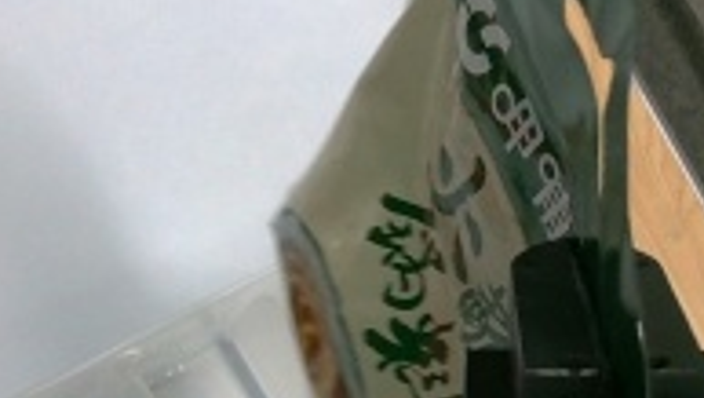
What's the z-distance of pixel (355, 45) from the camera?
The range from the camera to pixel (355, 45) is 40.6 centimetres.
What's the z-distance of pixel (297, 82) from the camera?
The range from the camera to pixel (297, 82) is 39.0 centimetres.
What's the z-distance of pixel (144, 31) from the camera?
The range from the camera to pixel (144, 31) is 37.3 centimetres.
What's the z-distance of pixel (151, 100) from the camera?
The range from the camera to pixel (151, 100) is 36.4 centimetres.
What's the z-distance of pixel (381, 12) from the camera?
The range from the camera to pixel (381, 12) is 41.8 centimetres.
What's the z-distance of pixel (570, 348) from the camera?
The range from the camera to pixel (570, 348) is 8.0 centimetres.
